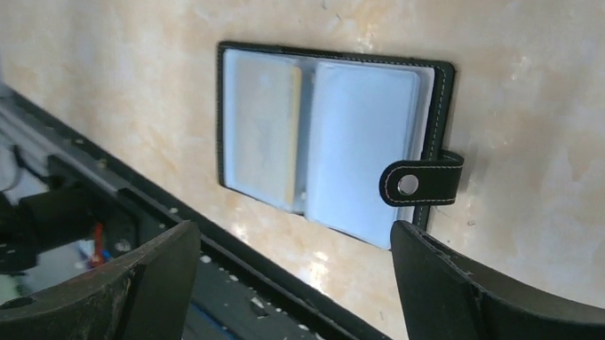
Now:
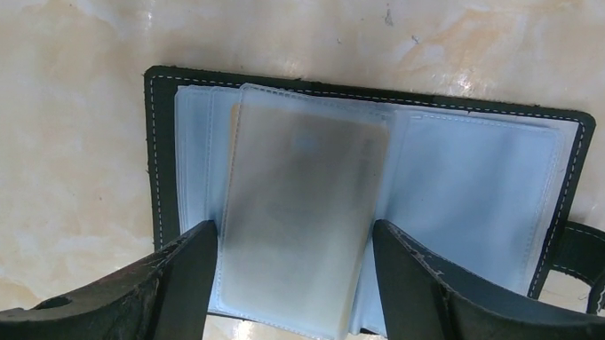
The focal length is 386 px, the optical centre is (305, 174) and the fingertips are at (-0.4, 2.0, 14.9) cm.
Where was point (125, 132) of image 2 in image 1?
[210, 79]
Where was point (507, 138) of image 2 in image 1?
[385, 80]
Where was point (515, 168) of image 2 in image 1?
[392, 102]
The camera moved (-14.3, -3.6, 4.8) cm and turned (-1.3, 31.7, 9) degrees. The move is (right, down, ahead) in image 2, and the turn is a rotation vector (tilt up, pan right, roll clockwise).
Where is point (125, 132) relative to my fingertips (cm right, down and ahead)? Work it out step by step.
Same point in image 1: (210, 79)
Lens distortion: small
With the camera's turn undone = (210, 79) rotated by (1.3, -31.7, -9) degrees = (-114, 73)
Shift in x = -114 - 125 = -239 px
Pixels from centre = -114 - 305 = -419 px
Depth = (focal length × move right - pixels from centre × move ahead) / shift = (386 × (-14.3) - (-419) × 4.8) / (-239) = (-5519.8 - (-2011.2)) / (-239) = -3508.6 / (-239) = 14.7 cm
Right of the camera = (x - centre x) × depth / focal length = (125 - 305) × 14.7 / 386 = -6.9 cm
Down from the camera = (y - centre y) × depth / focal length = (132 - 174) × 14.7 / 386 = -1.6 cm
Offset = (right, down, depth) - fingertips = (-6.9, -1.6, 14.7) - (-0.4, 2.0, 14.9) = (-6.5, -3.6, -0.2) cm
Is that point where the fingertips would close? no
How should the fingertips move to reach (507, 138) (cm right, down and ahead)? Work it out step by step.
Same point in image 1: (385, 80)
Lens distortion: small
With the camera's turn undone = (385, 80) rotated by (1.3, -31.7, -9) degrees = (147, 71)
Shift in x = 147 - 507 = -360 px
Pixels from centre = 147 - 305 = -158 px
Depth = (focal length × move right - pixels from centre × move ahead) / shift = (386 × (-14.3) - (-158) × 4.8) / (-360) = (-5519.8 - (-758.4)) / (-360) = -4761.4 / (-360) = 13.2 cm
Right of the camera = (x - centre x) × depth / focal length = (507 - 305) × 13.2 / 386 = 6.9 cm
Down from the camera = (y - centre y) × depth / focal length = (138 - 174) × 13.2 / 386 = -1.2 cm
Offset = (right, down, depth) - fingertips = (6.9, -1.2, 13.2) - (-0.4, 2.0, 14.9) = (7.3, -3.2, -1.7) cm
Is that point where the fingertips would close? no
